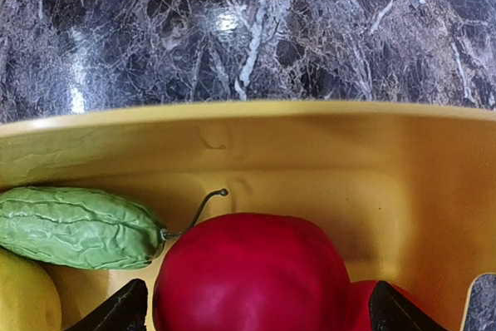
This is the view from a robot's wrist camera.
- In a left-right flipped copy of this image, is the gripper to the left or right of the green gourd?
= left
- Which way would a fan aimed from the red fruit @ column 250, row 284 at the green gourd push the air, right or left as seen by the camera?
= left
